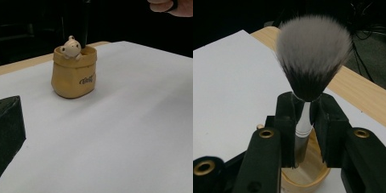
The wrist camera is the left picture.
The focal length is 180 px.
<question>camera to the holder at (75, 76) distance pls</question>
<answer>31.0 cm</answer>
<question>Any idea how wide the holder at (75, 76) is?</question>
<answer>7.4 cm</answer>
